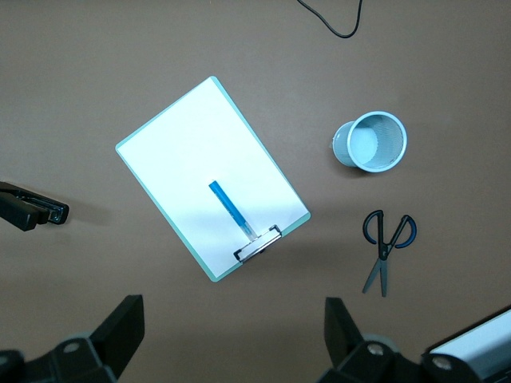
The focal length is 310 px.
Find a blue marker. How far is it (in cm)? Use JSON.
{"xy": [235, 213], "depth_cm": 55.0}
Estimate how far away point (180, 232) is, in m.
0.568
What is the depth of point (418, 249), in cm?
56.7
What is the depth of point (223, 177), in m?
0.558
